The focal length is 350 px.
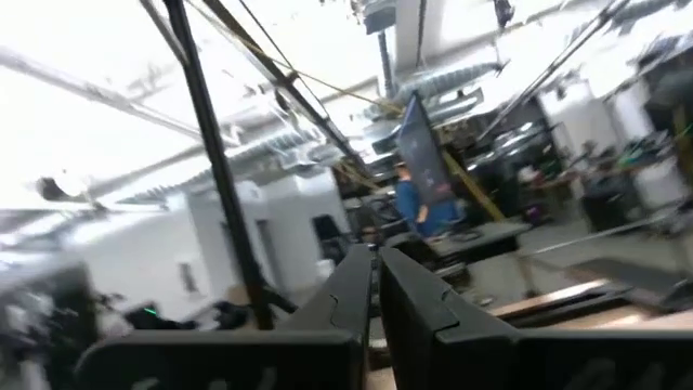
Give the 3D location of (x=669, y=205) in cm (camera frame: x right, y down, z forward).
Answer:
(372.3, 9.8, 395.9)

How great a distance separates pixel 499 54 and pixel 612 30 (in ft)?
4.839

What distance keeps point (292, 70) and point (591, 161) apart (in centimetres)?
409.2

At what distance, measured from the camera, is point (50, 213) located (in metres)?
3.994

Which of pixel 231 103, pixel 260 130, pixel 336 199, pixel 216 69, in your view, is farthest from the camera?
pixel 336 199

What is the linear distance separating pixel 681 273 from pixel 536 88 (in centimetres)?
336.7

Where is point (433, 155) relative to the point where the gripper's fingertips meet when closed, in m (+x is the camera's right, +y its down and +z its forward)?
(0.281, -0.153, 1.034)

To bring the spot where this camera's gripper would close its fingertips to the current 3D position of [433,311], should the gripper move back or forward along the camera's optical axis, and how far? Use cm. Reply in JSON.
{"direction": "back", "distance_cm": 4.3}

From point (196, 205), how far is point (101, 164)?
4.444ft

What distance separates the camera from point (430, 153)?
1164 mm

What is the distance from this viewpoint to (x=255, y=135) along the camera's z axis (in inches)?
186.34

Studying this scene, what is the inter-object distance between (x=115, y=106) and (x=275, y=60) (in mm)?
1625

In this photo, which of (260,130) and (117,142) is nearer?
(117,142)

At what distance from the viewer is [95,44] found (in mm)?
2782

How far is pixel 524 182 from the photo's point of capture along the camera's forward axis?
17.397ft

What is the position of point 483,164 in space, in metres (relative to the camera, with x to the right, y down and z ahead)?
(2.230, -0.522, 5.589)

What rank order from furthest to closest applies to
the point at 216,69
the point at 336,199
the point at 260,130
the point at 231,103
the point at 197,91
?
1. the point at 336,199
2. the point at 260,130
3. the point at 231,103
4. the point at 216,69
5. the point at 197,91

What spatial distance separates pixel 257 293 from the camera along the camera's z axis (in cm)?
78.6

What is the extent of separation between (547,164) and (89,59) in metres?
5.627

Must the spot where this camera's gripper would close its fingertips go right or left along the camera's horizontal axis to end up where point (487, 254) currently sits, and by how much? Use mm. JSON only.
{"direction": "right", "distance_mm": 436}

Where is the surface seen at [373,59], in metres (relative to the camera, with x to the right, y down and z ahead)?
(0.339, -1.623, 4.115)

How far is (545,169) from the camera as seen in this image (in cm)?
515.1

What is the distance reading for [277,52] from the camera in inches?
137.51

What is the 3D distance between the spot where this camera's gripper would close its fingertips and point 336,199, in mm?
5336

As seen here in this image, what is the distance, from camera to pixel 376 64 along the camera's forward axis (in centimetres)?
421.5

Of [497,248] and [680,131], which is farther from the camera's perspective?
[680,131]

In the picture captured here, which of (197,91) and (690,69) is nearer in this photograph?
(197,91)
